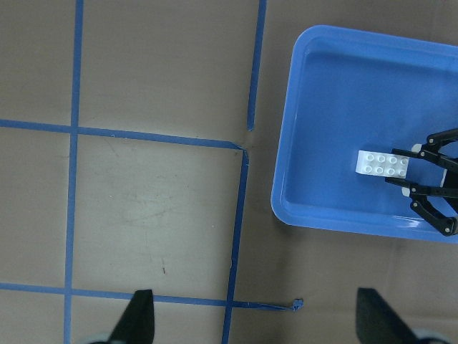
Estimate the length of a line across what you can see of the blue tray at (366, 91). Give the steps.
Real size ≈ 26.5 cm
Edge pixels: (363, 232), (386, 35)
Size in the image = √((386 - 363)² + (232 - 35)²) = 198 px
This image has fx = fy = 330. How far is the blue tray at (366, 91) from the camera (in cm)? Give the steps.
Distance = focal length · real size / size in the image = 330 · 26.5 / 198 = 44.2 cm
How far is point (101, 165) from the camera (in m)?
0.471
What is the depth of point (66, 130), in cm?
46.2
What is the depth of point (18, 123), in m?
0.458
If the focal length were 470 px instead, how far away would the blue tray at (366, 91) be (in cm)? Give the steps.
Distance = focal length · real size / size in the image = 470 · 26.5 / 198 = 62.9 cm
